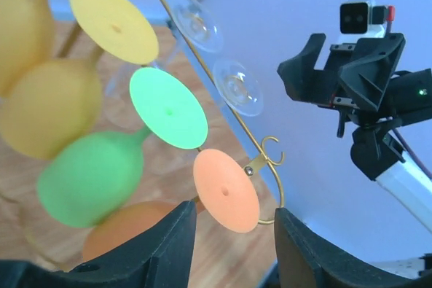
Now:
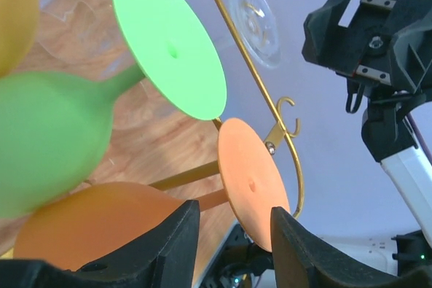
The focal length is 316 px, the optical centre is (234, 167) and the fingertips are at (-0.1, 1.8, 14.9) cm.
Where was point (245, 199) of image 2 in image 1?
[217, 200]
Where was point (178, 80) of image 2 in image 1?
[168, 126]
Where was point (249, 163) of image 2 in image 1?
[220, 175]
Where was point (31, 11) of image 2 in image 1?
[97, 98]
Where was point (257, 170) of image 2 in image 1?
[228, 181]
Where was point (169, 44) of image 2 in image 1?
[166, 108]
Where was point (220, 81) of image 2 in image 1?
[203, 125]
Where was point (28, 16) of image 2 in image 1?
[95, 101]
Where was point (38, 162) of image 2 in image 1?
[97, 185]
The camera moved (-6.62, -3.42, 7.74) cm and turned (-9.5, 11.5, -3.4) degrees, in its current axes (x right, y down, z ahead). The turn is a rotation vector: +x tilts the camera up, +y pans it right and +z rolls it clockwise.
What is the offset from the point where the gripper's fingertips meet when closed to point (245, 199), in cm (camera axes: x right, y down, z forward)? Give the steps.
In image 1: (217, 200)
Lens distortion: small
Without the rotation = (217, 200) rotated by (9.5, -11.5, 3.4) degrees = (151, 144)
Parallax in x = 151 - 245 = -94 px
Pixels from centre = 151 - 234 = -83 px
Depth = (focal length * move right - pixels from centre * move ahead) / parallax = (316 * (-6.62) - (-83) * 7.74) / (-94) = (-2091.92 - (-642.42)) / (-94) = -1449.5 / (-94) = 15.4 cm
Right of the camera = (x - centre x) * depth / focal length = (245 - 234) * 15.4 / 316 = 0.5 cm
Down from the camera = (y - centre y) * depth / focal length = (199 - 167) * 15.4 / 316 = 1.6 cm
Offset = (right, down, depth) - fingertips = (0.5, 1.6, 15.4) - (-0.1, 1.8, 14.9) = (0.6, -0.2, 0.5) cm
Between the fingers? maybe
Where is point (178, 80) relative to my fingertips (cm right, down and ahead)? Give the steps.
In image 1: (168, 126)
Lens distortion: small
Without the rotation = (168, 126) rotated by (9.5, -11.5, 3.4) degrees = (98, 60)
Parallax in x = 98 - 178 = -80 px
Pixels from centre = 98 - 234 = -136 px
Depth = (focal length * move right - pixels from centre * move ahead) / parallax = (316 * (-6.62) - (-136) * 7.74) / (-80) = (-2091.92 - (-1052.64)) / (-80) = -1039.28 / (-80) = 13.0 cm
Right of the camera = (x - centre x) * depth / focal length = (178 - 234) * 13.0 / 316 = -2.3 cm
Down from the camera = (y - centre y) * depth / focal length = (80 - 167) * 13.0 / 316 = -3.6 cm
Offset = (right, down, depth) - fingertips = (-2.3, -3.6, 13.0) - (-0.1, 1.8, 14.9) = (-2.2, -5.4, -1.9) cm
Between the fingers? no
